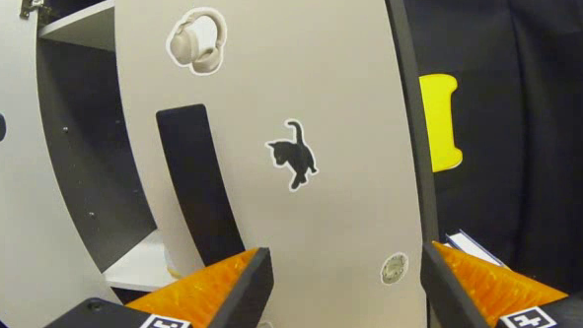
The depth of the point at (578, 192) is 0.644 metres.
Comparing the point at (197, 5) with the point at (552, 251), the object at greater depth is the point at (552, 251).
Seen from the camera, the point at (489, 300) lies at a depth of 0.083 metres.
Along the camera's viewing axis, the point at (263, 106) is 0.264 metres out.
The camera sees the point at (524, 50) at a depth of 0.702 metres.
